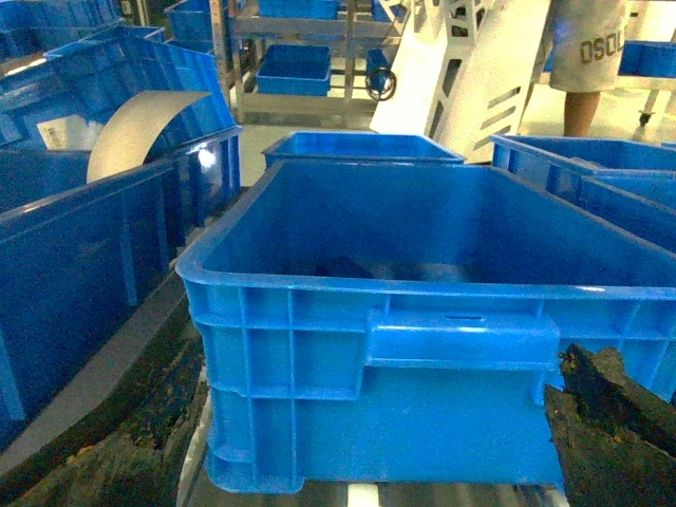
Estimate depth: the spot at pixel (224, 353). Answer: 252 millimeters.
Could you estimate how far the spot at pixel (154, 193) is from the camera? Answer: 563 millimeters.
Would you say the spot at pixel (567, 180) or the spot at pixel (652, 453) is farther from the camera? Answer: The spot at pixel (567, 180).
I'd like to know the distance between the spot at pixel (652, 453) and the spot at pixel (160, 88). Answer: 756 millimeters.
Give me the range from the camera to the spot at pixel (32, 226). Answer: 333 millimeters.
What depth does the camera see the spot at pixel (160, 88) at? Answer: 669 millimeters.
How far is the spot at pixel (79, 399) from me, looking through this camera? Answer: 350 millimeters.
